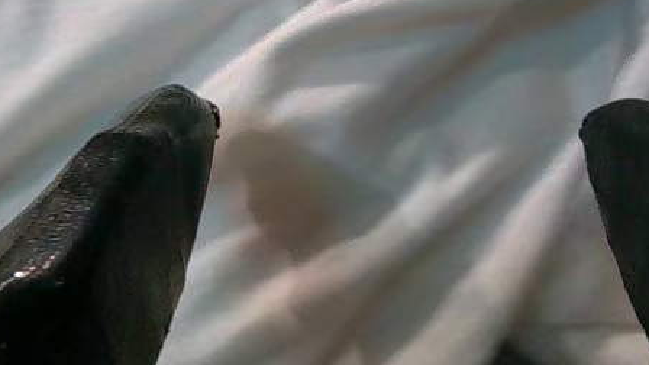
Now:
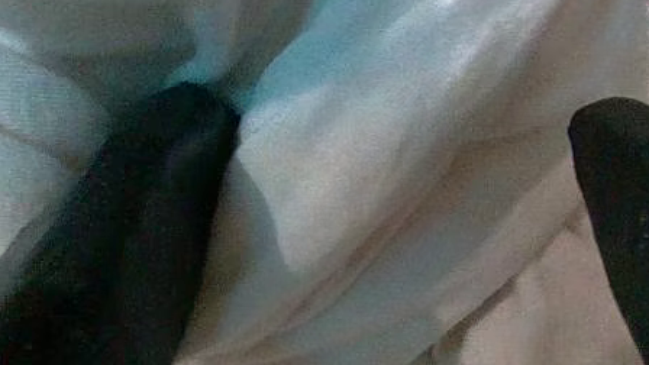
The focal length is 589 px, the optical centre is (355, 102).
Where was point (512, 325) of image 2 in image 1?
out of view
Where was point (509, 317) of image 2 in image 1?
out of view
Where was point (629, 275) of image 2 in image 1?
on the gripper
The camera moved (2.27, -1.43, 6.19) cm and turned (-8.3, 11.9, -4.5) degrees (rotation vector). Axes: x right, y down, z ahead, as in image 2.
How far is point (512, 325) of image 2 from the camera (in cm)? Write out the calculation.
Same point in image 1: out of view, so can't triangulate
Depth by eye: about 12.2 cm
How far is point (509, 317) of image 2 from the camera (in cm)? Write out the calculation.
Same point in image 1: out of view, so can't triangulate
Depth by eye: about 12.2 cm
